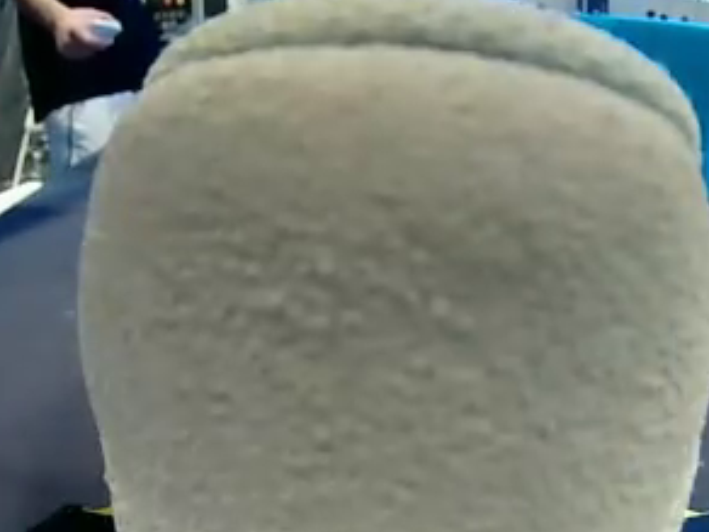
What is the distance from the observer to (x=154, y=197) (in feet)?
0.150

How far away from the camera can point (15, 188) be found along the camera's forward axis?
194.1 centimetres

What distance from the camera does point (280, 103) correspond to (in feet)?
0.143

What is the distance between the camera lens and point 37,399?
0.182 metres

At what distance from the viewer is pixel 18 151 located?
90.61 inches

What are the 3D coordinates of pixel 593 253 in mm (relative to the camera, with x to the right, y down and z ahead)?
(21, -1, 42)

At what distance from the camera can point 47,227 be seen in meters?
0.369

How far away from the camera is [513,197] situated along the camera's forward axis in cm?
4.1

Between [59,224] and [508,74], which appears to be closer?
[508,74]

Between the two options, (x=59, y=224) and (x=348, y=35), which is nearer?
(x=348, y=35)

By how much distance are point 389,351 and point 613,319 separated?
21mm

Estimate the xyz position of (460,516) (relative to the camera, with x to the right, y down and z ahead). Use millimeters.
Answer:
(10, 23, 43)

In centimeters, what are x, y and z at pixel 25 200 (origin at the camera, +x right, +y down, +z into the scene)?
(-34.5, -7.3, 45.3)

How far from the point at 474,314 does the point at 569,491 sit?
2.1 centimetres

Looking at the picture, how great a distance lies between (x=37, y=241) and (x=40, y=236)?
0.012m

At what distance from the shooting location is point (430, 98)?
4.2 cm

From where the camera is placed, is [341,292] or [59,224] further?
[59,224]

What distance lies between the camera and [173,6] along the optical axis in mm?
4038

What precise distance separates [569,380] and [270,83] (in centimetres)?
3.8

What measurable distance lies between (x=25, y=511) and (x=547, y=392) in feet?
0.559

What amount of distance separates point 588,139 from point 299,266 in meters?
0.028
